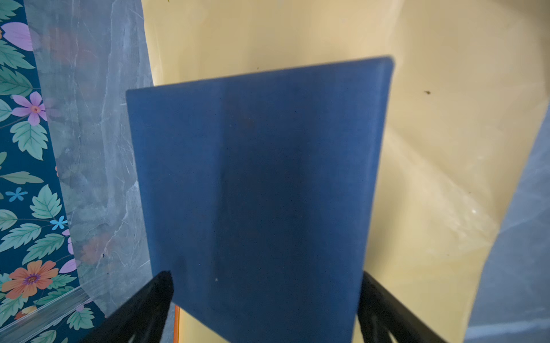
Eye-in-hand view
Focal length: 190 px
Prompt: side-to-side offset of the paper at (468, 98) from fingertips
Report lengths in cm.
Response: 10.0 centimetres to the right

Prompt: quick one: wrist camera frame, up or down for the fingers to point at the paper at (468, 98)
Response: Up

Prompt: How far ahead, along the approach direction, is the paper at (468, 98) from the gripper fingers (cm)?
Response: About 3.6 centimetres

